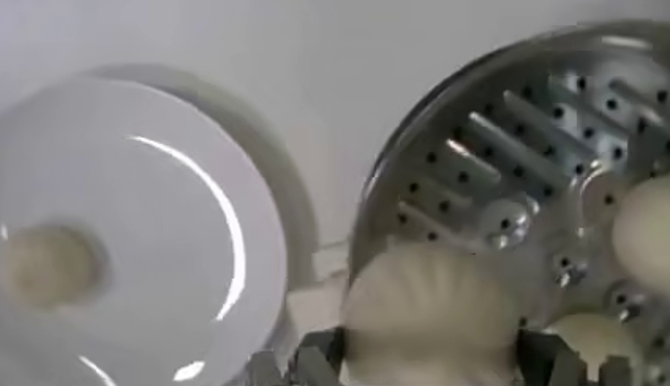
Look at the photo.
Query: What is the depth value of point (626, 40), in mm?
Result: 252
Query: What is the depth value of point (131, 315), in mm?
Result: 543
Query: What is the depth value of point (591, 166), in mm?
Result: 328
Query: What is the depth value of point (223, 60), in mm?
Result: 490
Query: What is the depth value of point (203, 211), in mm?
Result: 512
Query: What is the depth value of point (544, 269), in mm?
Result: 344
